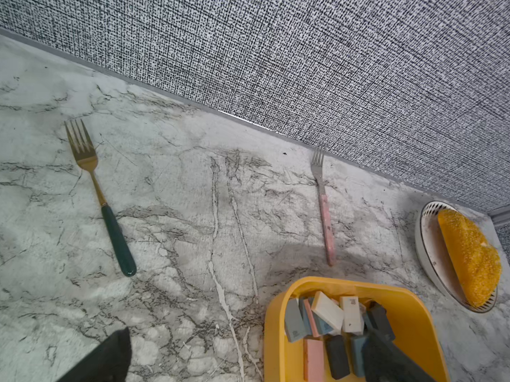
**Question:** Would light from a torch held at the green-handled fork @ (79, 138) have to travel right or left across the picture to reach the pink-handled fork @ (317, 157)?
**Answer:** Right.

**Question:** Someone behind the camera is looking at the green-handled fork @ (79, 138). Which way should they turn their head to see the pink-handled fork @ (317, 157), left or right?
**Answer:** Right.

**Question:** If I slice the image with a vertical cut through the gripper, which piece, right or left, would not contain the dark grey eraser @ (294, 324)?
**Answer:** Left.

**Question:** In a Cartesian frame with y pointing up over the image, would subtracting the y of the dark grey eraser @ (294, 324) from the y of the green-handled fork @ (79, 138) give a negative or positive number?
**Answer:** Positive.

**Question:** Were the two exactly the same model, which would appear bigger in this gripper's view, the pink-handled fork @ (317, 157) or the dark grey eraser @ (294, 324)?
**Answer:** The dark grey eraser.

